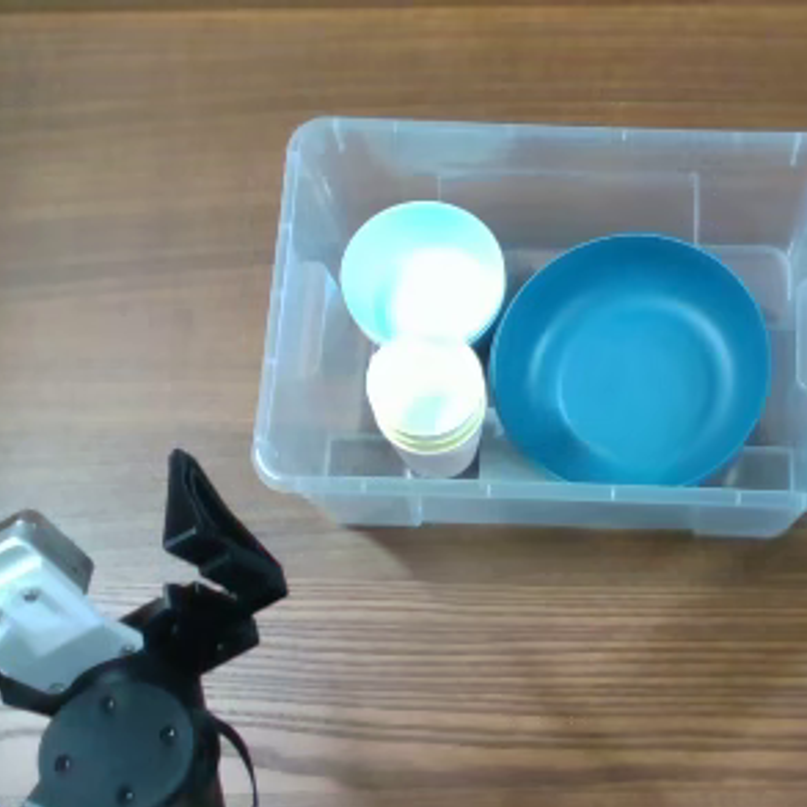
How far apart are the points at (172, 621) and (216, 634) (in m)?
0.028
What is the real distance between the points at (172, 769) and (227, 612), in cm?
14.1
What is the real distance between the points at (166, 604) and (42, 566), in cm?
12.8
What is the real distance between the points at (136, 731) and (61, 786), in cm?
3.2
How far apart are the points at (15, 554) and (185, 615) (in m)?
0.125
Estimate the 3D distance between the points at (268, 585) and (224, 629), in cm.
3.2
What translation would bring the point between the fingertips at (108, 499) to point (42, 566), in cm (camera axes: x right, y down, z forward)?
-3.6, 3.4, 0.4
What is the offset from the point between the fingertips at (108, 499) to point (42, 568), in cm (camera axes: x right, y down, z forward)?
-3.5, 3.5, 0.4
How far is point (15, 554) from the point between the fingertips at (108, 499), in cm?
5.2
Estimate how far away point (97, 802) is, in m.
0.459
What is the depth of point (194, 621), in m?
0.576
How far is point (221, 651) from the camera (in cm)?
60.7
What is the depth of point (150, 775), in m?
0.467
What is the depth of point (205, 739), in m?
0.567
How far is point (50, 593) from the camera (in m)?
0.644
